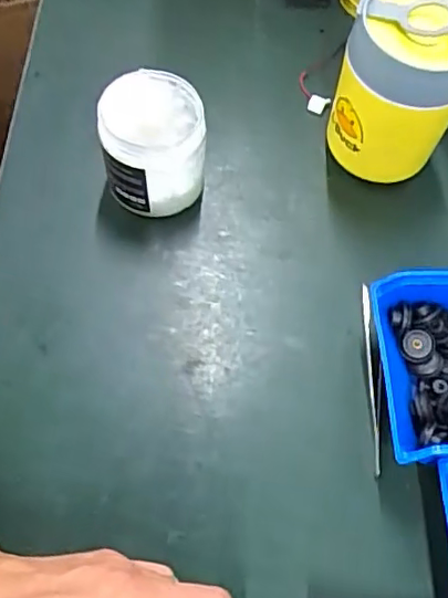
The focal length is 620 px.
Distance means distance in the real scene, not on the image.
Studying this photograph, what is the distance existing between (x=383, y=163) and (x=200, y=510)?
0.291m

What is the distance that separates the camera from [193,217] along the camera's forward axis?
1.586 ft

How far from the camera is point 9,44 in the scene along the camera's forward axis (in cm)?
89.0

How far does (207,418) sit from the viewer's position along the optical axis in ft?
1.377

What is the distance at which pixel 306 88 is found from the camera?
546mm

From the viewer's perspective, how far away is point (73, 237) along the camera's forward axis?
1.567 ft

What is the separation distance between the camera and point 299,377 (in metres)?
0.432

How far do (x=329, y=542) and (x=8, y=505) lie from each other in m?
0.195

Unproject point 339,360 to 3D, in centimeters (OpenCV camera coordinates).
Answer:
(8.1, 4.3, 43.7)

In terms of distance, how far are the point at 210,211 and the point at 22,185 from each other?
148 millimetres

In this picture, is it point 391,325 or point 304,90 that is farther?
point 304,90

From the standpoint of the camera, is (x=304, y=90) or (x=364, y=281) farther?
(x=304, y=90)

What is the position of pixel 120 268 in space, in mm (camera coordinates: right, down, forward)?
(-77, -23, 465)

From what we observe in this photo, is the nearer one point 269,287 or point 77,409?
point 77,409

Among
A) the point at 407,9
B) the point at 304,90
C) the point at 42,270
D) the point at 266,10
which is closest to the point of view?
the point at 407,9

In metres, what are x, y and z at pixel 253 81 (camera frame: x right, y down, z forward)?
(0.028, -0.202, 0.566)

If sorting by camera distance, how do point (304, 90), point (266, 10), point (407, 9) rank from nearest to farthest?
point (407, 9), point (304, 90), point (266, 10)

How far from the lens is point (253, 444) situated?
1.359ft

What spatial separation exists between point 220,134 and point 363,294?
0.182m

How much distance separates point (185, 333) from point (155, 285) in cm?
4.4

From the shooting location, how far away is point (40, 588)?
29.1 centimetres

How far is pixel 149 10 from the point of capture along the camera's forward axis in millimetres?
608

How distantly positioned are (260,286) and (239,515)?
15.9 centimetres
